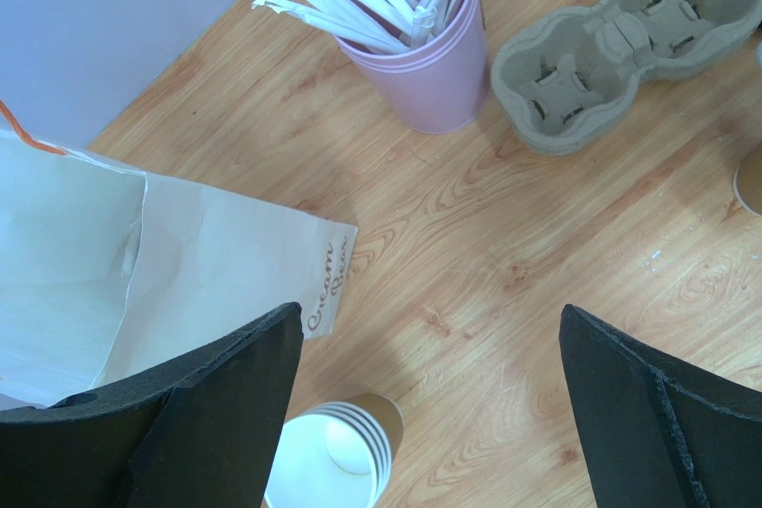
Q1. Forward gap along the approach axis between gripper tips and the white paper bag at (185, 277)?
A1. 6.7 cm

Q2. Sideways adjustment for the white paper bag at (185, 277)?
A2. 13.1 cm to the left

